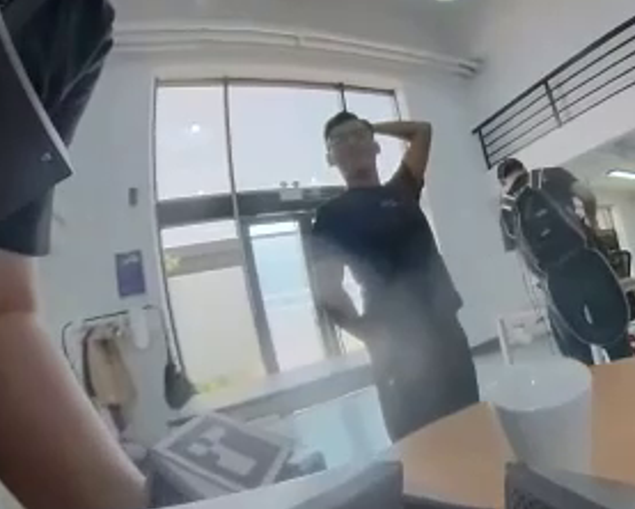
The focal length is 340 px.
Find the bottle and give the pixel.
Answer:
[546,409]

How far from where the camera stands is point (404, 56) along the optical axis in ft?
20.709

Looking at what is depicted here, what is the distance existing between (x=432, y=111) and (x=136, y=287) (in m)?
5.966

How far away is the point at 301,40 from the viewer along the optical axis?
5.767m

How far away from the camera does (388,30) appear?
6298mm

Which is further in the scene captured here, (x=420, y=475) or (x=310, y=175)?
(x=310, y=175)

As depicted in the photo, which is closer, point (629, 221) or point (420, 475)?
point (420, 475)

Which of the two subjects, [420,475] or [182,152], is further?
[182,152]

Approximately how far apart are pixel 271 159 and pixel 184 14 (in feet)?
9.131

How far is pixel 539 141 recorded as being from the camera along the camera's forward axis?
5.104 m

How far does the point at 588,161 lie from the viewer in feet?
15.123

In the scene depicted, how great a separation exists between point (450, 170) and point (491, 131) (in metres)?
1.314

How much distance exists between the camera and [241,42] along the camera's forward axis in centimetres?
563.1

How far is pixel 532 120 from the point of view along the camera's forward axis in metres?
5.268

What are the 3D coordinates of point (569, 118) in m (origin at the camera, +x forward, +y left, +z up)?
(4.512, -3.952, 2.447)

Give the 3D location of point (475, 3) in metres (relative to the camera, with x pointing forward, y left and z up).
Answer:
(5.965, -2.824, 5.425)

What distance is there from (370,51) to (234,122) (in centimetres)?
278.7

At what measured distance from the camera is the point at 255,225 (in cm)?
566.0
